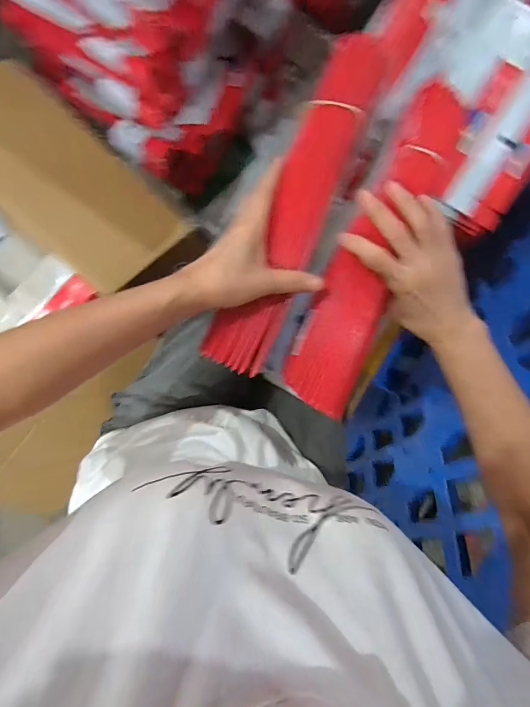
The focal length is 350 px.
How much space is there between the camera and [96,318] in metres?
0.27

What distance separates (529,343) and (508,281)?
0.17 m

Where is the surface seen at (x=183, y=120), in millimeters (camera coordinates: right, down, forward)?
(-135, -386, 578)

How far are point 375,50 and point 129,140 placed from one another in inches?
20.00

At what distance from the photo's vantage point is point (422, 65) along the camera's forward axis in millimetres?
540

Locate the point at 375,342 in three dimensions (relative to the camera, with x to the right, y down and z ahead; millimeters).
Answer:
(297, -29, 934)

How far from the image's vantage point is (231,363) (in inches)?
14.04

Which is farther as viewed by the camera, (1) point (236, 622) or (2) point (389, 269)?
(2) point (389, 269)

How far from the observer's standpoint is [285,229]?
1.110ft

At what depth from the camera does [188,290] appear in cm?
30.5

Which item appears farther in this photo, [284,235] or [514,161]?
[514,161]

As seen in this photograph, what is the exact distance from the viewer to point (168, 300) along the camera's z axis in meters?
0.30

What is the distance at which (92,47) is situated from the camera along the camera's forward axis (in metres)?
0.48

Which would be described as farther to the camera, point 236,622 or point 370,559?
point 370,559

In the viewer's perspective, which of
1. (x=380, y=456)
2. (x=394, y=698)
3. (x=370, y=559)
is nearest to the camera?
(x=394, y=698)

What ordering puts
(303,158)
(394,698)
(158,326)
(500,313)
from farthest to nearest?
(500,313)
(303,158)
(158,326)
(394,698)

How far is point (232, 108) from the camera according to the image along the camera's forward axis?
0.64 m

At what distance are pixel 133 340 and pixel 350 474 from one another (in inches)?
26.49

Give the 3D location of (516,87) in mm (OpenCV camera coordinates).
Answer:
(401, -424, 556)

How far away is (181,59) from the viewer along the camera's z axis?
488 millimetres

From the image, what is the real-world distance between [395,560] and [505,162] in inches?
25.63

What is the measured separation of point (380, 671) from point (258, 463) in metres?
0.26
